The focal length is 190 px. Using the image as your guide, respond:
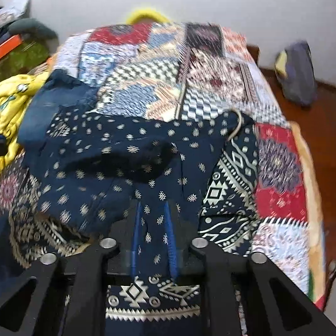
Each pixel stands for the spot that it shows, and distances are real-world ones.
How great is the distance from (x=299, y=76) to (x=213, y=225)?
137.2cm

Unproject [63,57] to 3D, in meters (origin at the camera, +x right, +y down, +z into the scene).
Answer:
(-0.369, -0.402, 0.536)

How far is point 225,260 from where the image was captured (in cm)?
6.7

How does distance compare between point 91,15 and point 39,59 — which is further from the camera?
point 39,59

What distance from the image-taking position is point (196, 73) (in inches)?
19.97

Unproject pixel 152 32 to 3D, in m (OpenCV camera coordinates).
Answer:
(-0.047, -0.520, 0.609)

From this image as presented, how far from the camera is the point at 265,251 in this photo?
0.22m

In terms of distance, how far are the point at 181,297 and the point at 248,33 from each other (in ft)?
5.12

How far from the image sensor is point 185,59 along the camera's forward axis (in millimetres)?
506

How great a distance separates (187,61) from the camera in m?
0.51

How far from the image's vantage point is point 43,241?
0.721ft

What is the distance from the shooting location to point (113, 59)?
57.1 centimetres

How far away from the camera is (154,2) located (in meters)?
0.99

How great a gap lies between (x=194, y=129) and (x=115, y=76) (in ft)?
1.14

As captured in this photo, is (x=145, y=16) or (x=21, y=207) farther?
(x=145, y=16)

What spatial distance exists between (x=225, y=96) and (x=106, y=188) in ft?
1.28

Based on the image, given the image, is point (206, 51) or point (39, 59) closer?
point (206, 51)
